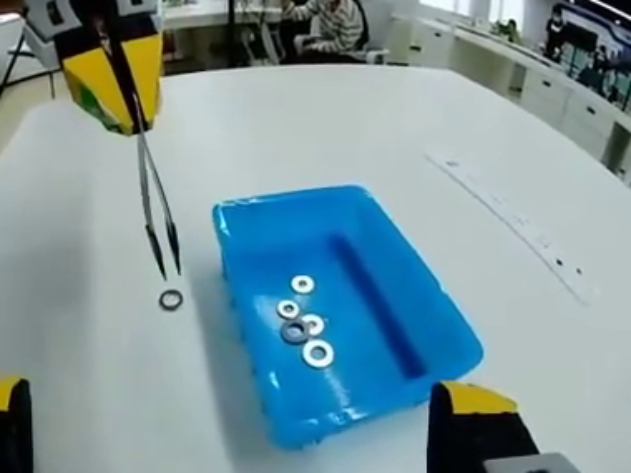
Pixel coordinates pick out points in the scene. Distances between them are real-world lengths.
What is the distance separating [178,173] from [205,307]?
189mm

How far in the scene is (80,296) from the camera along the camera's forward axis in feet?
0.719

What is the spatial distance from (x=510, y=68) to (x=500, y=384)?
3630 mm

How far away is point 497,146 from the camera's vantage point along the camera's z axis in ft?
1.823

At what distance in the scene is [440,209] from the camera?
373 millimetres

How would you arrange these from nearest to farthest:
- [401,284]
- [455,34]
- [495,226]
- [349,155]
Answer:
[401,284], [495,226], [349,155], [455,34]

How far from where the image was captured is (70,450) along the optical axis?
0.136 meters

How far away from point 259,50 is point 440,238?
2.335 meters

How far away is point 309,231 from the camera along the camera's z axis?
0.288 m

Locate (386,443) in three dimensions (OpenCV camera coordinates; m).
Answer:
(0.048, 0.122, 0.181)

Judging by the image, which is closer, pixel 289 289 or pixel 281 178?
pixel 289 289

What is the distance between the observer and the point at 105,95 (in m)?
0.123

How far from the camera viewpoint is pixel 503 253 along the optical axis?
334mm

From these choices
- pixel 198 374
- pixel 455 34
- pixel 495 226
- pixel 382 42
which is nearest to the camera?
pixel 198 374

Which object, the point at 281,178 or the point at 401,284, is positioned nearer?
the point at 401,284

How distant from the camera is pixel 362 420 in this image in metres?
0.144

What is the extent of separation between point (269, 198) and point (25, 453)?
0.730 ft

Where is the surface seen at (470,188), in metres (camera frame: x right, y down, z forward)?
(0.204, -0.059, 0.422)

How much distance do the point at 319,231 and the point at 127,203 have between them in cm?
19.2

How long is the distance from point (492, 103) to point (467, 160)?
0.453 metres

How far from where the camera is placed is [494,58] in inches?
105.58

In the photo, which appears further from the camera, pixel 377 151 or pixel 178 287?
pixel 377 151

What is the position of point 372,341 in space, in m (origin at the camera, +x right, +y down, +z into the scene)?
(0.042, 0.071, 0.233)
